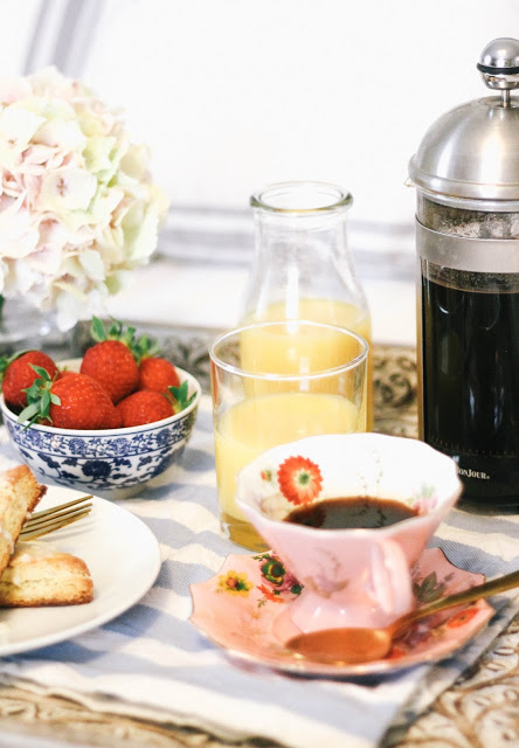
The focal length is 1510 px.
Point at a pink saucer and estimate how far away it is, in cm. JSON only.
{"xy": [268, 621], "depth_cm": 70.2}
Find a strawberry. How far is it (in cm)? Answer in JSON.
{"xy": [68, 402], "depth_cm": 80.9}
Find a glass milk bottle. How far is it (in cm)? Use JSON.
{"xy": [305, 263], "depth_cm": 85.5}
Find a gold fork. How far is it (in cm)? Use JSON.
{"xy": [55, 518], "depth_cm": 77.4}
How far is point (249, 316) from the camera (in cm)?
86.6
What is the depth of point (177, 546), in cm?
79.5
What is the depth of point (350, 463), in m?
0.728
